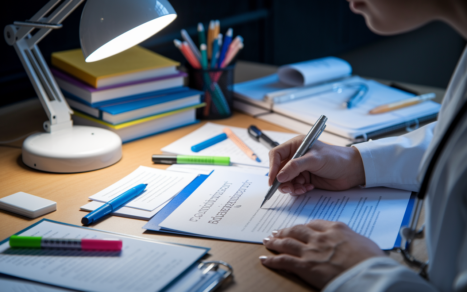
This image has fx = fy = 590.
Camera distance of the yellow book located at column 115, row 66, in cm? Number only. 90.7
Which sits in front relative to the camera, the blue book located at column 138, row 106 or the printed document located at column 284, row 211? printed document
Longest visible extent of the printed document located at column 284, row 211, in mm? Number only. 282
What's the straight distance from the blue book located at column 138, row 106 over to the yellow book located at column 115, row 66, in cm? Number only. 8.4
